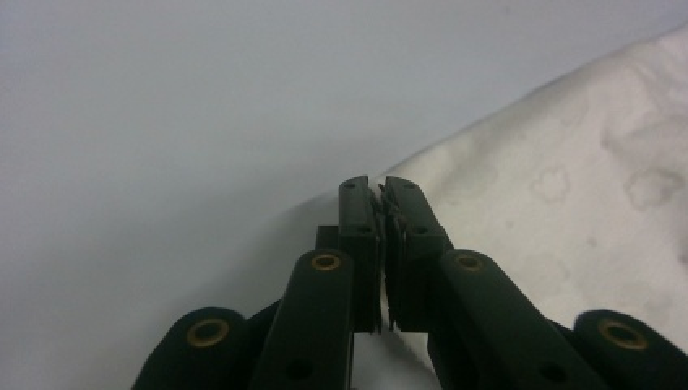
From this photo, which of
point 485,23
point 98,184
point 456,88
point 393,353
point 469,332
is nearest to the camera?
point 469,332

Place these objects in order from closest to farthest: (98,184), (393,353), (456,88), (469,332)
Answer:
(469,332)
(393,353)
(98,184)
(456,88)

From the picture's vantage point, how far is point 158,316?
0.314 ft

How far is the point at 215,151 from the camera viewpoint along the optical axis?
0.124 meters

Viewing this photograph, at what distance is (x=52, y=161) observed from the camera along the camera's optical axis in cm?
11.3

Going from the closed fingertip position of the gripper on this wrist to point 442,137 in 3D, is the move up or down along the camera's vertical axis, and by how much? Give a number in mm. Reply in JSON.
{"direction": "up", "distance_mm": 30}

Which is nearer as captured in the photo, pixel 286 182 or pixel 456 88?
pixel 286 182

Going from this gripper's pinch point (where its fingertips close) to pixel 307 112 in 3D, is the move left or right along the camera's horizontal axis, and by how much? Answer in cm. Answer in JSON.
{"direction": "left", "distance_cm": 2.5}

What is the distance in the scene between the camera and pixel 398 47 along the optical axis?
0.168 m

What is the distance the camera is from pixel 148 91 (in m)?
0.132

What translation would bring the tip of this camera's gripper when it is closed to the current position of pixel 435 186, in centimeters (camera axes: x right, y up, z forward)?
(2.1, 1.0, 0.6)

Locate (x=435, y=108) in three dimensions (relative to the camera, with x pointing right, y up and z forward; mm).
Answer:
(40, 38, 152)

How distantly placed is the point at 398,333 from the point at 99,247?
8.8cm

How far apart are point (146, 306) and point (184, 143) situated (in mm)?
56

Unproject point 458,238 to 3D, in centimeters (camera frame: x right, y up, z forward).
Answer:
(3.6, -1.3, 10.8)

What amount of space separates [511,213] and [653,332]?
7.4 cm

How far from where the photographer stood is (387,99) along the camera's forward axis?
15.0 centimetres

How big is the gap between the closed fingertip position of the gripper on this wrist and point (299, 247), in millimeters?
26

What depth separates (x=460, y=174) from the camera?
0.432ft

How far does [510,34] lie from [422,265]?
0.551ft

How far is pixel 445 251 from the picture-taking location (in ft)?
0.251

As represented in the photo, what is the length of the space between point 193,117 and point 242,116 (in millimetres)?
17

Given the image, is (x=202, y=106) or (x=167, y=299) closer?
(x=167, y=299)

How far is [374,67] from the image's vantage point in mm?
159

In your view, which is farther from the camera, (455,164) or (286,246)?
(455,164)

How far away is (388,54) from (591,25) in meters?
0.136

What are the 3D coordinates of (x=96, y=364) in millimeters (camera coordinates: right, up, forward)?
(-62, -43, 88)
